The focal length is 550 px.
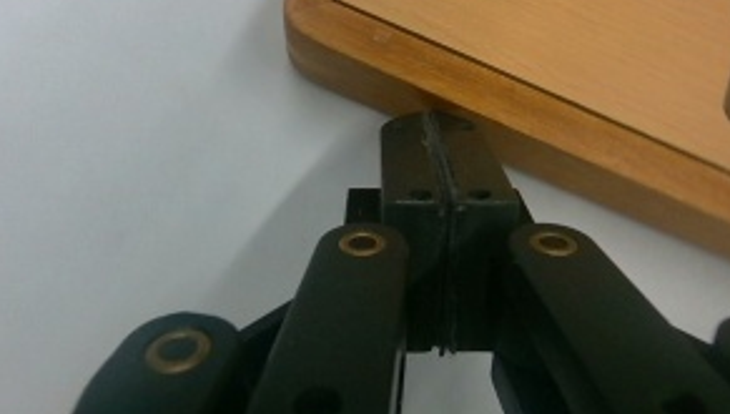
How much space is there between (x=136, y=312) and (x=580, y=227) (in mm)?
91

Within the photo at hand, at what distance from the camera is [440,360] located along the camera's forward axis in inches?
4.20

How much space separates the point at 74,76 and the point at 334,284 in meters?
0.08

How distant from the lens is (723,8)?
10.5 cm

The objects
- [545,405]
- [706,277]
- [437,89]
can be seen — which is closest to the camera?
[545,405]

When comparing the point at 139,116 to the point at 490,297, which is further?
the point at 139,116

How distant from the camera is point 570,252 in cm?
7.3

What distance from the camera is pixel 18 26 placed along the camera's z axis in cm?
11.1

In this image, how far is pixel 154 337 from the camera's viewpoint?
0.06m

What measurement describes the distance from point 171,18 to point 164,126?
2.4 cm

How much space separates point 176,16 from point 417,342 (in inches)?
3.25

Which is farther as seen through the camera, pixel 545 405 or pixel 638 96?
pixel 638 96

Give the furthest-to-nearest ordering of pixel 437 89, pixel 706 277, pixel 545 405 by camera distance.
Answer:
pixel 706 277, pixel 437 89, pixel 545 405

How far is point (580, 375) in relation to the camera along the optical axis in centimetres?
5.5

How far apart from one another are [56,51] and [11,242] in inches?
1.52

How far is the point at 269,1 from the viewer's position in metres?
0.12

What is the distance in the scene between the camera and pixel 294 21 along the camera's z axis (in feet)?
0.32

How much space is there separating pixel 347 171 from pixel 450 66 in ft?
0.10

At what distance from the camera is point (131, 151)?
0.11 metres

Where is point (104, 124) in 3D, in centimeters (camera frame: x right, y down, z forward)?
(-5.1, -1.6, 10.9)

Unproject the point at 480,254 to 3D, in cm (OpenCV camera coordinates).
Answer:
(1.7, 0.7, 8.0)

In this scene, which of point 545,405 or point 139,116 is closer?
point 545,405

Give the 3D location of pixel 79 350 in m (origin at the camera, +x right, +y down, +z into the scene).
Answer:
(-0.052, 0.026, 0.102)
